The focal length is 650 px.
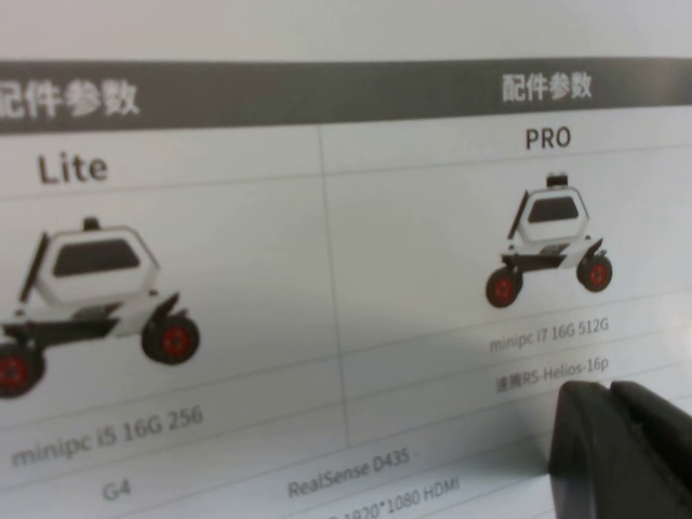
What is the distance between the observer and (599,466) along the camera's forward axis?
86 millimetres

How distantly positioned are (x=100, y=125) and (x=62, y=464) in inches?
1.91

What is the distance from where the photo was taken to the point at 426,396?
117 mm

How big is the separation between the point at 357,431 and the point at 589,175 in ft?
0.221

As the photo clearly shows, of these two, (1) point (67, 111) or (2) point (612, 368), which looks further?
(2) point (612, 368)

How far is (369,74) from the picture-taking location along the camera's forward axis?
109 mm

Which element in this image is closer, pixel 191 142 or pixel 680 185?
pixel 191 142

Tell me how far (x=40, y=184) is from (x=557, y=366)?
0.317ft

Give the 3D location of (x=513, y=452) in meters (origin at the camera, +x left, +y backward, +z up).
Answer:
(-0.033, -0.125, -0.035)

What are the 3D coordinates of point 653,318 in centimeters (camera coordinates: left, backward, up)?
(-6.5, -13.8, -1.1)

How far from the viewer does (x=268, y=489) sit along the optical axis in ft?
0.348

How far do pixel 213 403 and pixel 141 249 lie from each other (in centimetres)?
2.6

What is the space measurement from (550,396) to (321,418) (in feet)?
0.158

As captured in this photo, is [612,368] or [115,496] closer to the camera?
[115,496]

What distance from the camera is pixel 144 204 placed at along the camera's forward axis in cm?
9.6

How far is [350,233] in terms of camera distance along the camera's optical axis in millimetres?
109

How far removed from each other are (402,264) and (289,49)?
1.57 inches

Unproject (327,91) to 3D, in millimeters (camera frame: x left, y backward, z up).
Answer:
(2, -106, 29)

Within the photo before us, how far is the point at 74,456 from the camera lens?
3.72 inches

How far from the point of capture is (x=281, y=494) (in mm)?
107

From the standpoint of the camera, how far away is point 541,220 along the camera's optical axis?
0.409 ft
